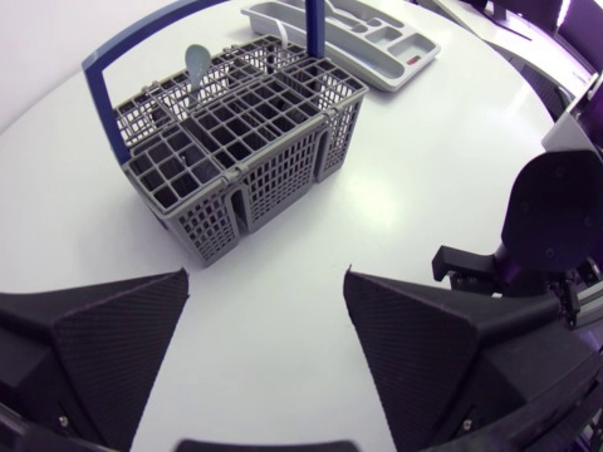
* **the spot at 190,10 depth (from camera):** 132 millimeters
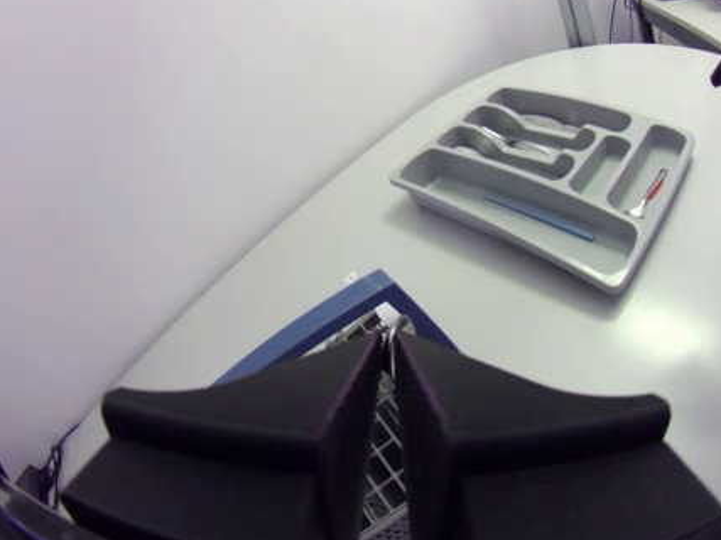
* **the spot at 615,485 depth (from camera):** 32 millimeters
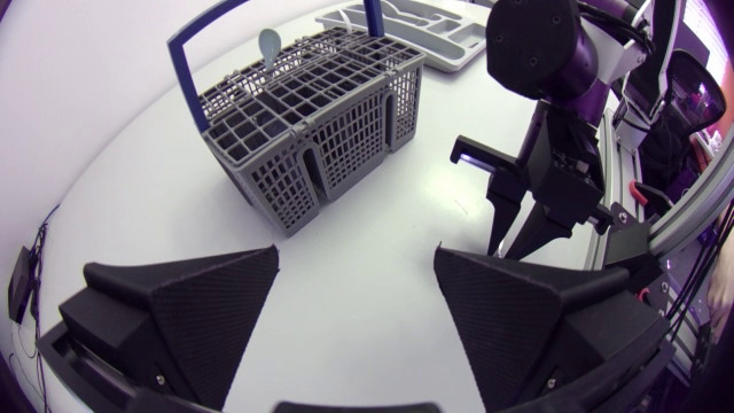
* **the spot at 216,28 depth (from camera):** 537 millimeters
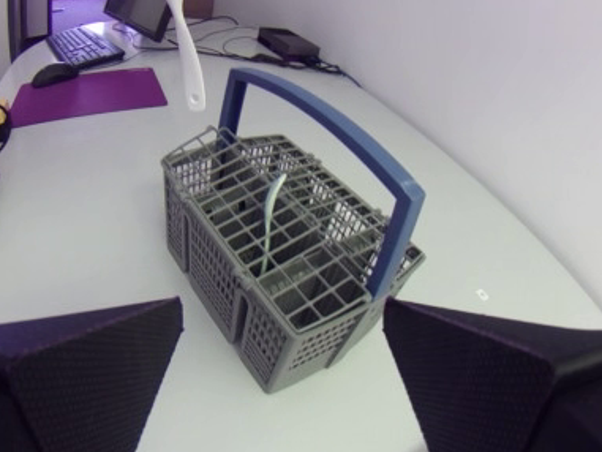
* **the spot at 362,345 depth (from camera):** 357 millimeters
